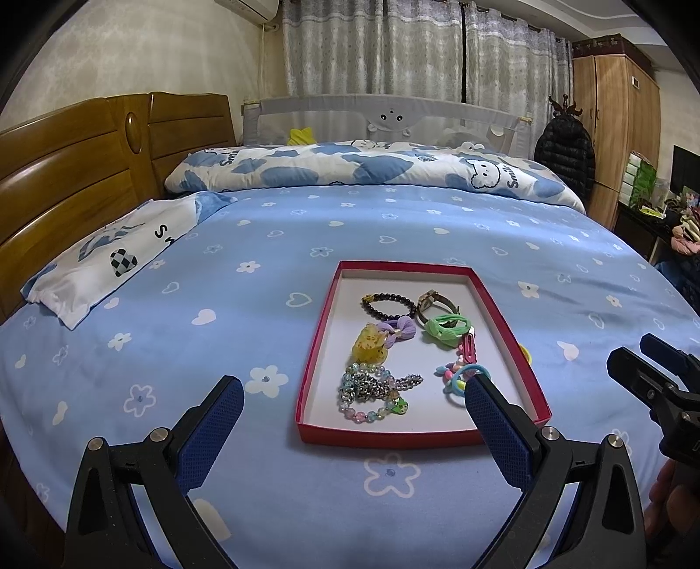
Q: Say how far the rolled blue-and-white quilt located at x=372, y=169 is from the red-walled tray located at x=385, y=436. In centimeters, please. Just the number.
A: 97.7
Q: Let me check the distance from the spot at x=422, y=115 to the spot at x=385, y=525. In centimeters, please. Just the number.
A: 177.3
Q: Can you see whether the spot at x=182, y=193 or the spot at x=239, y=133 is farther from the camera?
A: spot at x=239, y=133
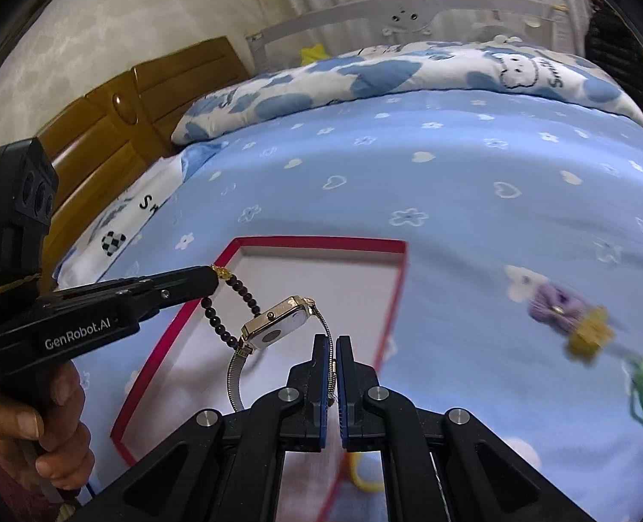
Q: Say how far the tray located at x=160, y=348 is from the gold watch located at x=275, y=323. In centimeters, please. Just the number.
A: 18.8
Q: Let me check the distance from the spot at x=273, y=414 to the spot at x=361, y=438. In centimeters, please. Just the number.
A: 2.5
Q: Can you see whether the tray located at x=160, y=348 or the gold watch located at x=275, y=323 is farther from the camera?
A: tray
